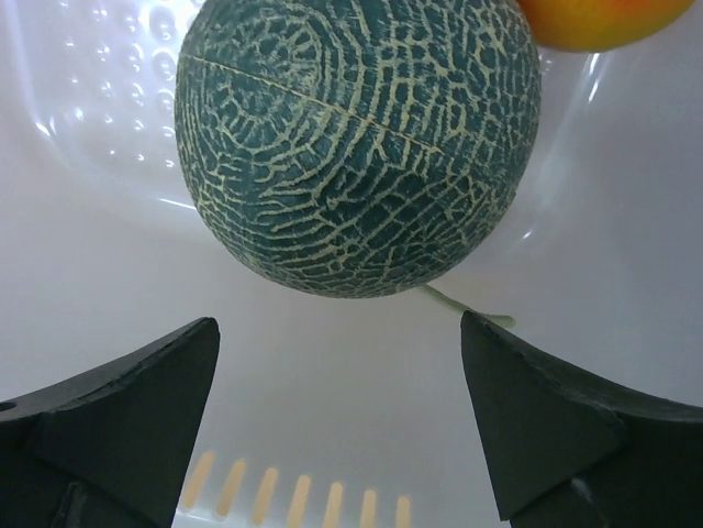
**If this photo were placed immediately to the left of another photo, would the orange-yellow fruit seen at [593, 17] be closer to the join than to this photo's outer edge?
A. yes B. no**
A

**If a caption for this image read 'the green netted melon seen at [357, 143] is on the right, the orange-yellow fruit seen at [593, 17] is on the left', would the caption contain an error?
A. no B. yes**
B

